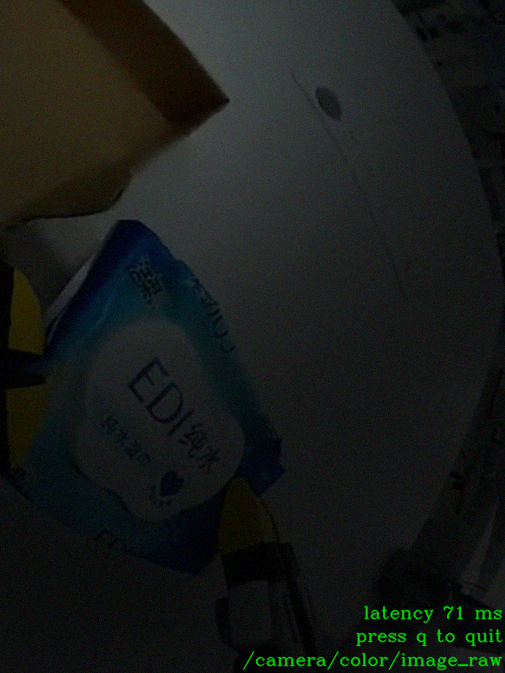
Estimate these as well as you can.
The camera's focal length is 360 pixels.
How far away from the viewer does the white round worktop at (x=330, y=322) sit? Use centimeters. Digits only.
31.5
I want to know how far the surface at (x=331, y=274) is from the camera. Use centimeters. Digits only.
31.4
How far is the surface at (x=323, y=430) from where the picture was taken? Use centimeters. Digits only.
32.3
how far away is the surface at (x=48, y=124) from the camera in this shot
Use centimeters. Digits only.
15.3
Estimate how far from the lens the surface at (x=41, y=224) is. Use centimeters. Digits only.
16.3
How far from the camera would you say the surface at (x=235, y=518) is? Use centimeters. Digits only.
17.1
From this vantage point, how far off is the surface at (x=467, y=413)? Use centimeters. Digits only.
65.6
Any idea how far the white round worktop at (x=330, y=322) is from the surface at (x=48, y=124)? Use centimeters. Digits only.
26.7
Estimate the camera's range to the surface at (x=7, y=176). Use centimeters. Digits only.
14.5
